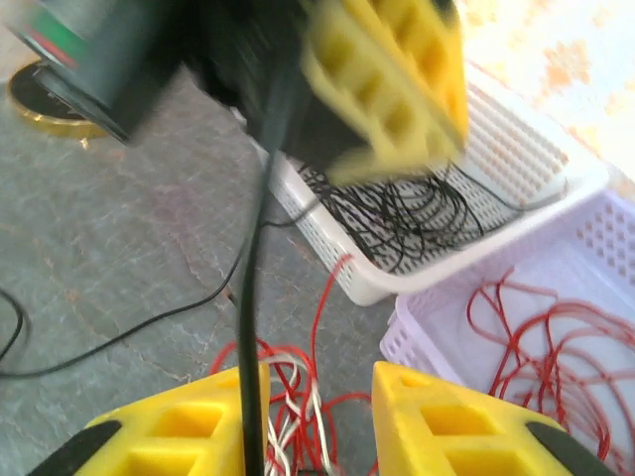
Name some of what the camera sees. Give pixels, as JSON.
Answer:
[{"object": "black cable", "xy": [252, 298]}]

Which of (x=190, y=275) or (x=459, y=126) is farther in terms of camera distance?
(x=190, y=275)

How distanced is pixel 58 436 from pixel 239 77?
290 mm

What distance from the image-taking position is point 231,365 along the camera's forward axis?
12.39 inches

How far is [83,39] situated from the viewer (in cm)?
7.2

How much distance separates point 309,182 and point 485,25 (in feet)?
1.053

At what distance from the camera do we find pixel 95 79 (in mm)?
73

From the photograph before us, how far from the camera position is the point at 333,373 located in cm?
32.8

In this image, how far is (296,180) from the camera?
12.25 inches

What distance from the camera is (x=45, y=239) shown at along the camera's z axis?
0.352m

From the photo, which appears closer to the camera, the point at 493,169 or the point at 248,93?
the point at 248,93

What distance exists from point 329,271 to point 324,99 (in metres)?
0.301

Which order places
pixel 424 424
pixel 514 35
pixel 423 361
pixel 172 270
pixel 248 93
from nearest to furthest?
pixel 424 424 → pixel 248 93 → pixel 423 361 → pixel 172 270 → pixel 514 35

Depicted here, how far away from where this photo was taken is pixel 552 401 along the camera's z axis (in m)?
0.343

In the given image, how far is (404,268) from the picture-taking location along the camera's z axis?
15.72 inches

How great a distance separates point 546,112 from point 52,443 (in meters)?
0.590

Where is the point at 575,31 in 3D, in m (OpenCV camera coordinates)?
(0.284, -0.227, 0.428)

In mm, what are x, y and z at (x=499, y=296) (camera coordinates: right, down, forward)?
(188, 65, 407)
